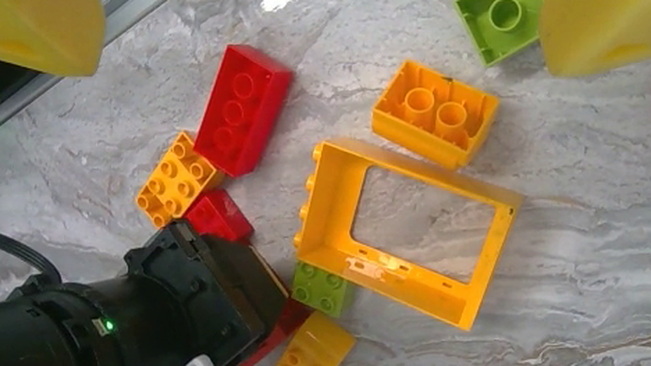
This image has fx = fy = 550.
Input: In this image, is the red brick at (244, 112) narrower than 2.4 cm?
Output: no
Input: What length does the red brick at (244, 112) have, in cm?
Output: 6.7 cm
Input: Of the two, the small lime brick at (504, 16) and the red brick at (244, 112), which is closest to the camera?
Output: the small lime brick
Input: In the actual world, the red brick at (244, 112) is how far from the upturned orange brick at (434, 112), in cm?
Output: 10.4 cm
